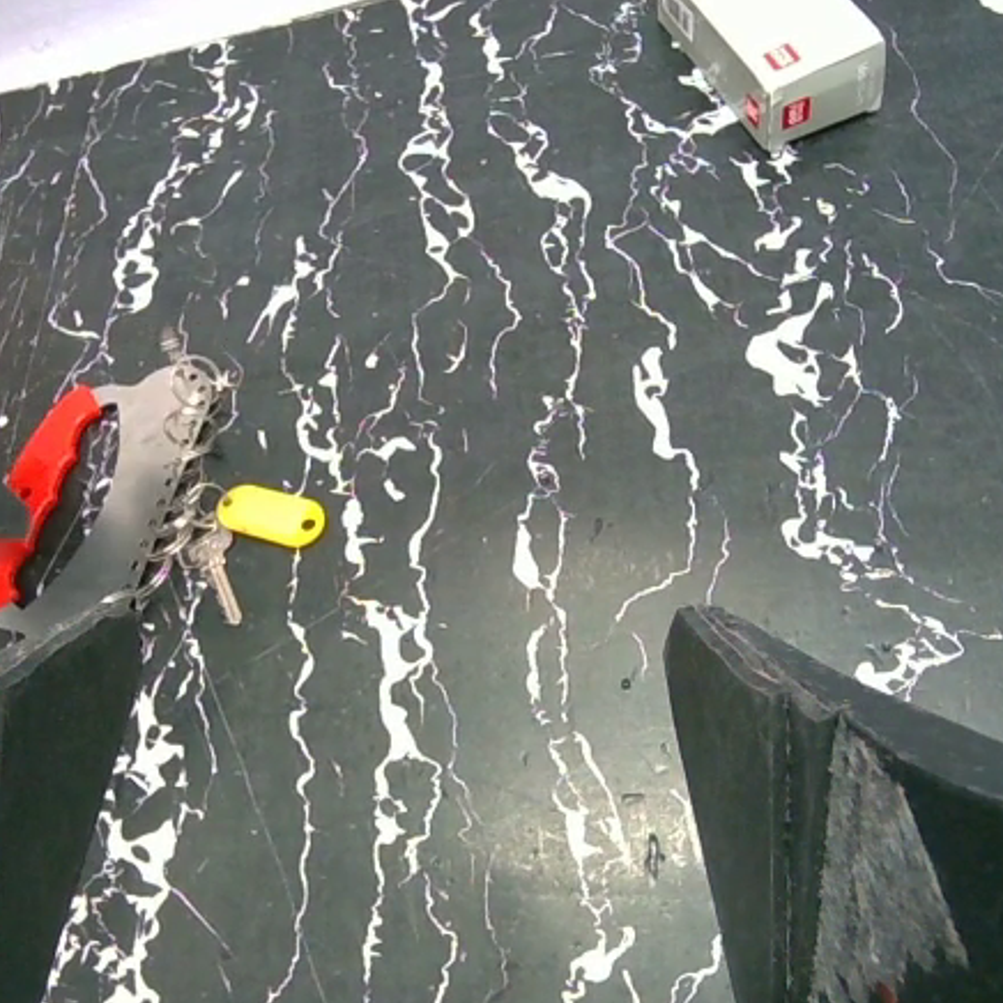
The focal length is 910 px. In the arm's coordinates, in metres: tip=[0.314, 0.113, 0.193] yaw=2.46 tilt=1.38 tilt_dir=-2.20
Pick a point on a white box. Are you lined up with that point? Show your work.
White box: pixel (787, 51)
Going straight down, the gripper lands at: (557, 812)
Offset right in the image: about 0.126 m
Offset up in the image: about 0.298 m
Image right, in the arm's axes = (cos(yaw), sin(yaw)) = (cos(2.46), sin(2.46)) = (-0.777, 0.630)
Image up, in the arm's axes = (-sin(yaw), cos(yaw)) = (-0.630, -0.777)
Move = offset right * image right + offset up * image up = 0.126 * (-0.777, 0.630) + 0.298 * (-0.630, -0.777) = (-0.286, -0.152) m
Target = tip + move = (0.314, 0.113) + (-0.286, -0.152) = (0.028, -0.039) m
Length of the move = sqrt((-0.286)^2 + (-0.152)^2) = 0.324 m
Lined up (within 0.02 m)? 0.324 >= 0.02, so no
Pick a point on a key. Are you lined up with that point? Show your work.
Key: pixel (215, 544)
Going straight down, the gripper lands at: (557, 812)
Offset right in the image: about -0.136 m
Offset up in the image: about 0.117 m
Image right, in the arm's axes = (cos(yaw), sin(yaw)) = (cos(2.46), sin(2.46)) = (-0.777, 0.630)
Image up, in the arm's axes = (-sin(yaw), cos(yaw)) = (-0.630, -0.777)
Move = offset right * image right + offset up * image up = -0.136 * (-0.777, 0.630) + 0.117 * (-0.630, -0.777) = (0.032, -0.177) m
Target = tip + move = (0.314, 0.113) + (0.032, -0.177) = (0.346, -0.064) m
Length of the move = sqrt(0.032^2 + (-0.177)^2) = 0.180 m
Lined up (within 0.02 m)? 0.180 >= 0.02, so no
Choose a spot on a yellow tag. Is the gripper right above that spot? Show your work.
Yellow tag: pixel (288, 521)
Going straight down, the gripper lands at: (557, 812)
Offset right in the image: about -0.100 m
Offset up in the image: about 0.121 m
Image right, in the arm's axes = (cos(yaw), sin(yaw)) = (cos(2.46), sin(2.46)) = (-0.777, 0.630)
Image up, in the arm's axes = (-sin(yaw), cos(yaw)) = (-0.630, -0.777)
Move = offset right * image right + offset up * image up = -0.100 * (-0.777, 0.630) + 0.121 * (-0.630, -0.777) = (0.001, -0.157) m
Target = tip + move = (0.314, 0.113) + (0.001, -0.157) = (0.315, -0.044) m
Length of the move = sqrt(0.001^2 + (-0.157)^2) = 0.157 m
Lined up (within 0.02 m)? 0.157 >= 0.02, so no
